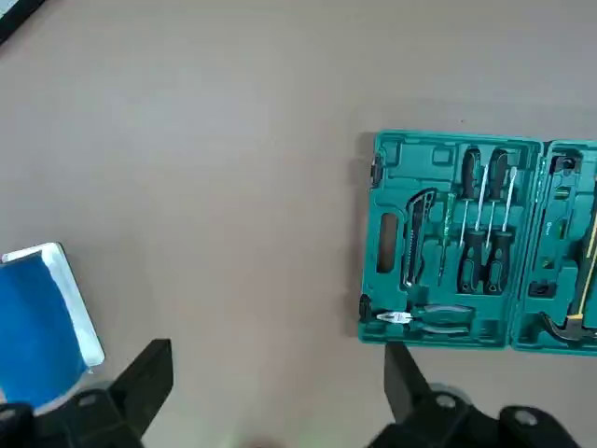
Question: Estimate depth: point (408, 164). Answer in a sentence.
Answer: The camera is 22.6 inches from point (408, 164).

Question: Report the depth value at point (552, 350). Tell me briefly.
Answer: Around 24.1 inches.

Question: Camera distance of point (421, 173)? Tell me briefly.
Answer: 22.7 inches.

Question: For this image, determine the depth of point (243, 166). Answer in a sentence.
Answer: Its depth is about 23.3 inches.

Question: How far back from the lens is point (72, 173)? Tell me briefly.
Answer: 23.7 inches or so.

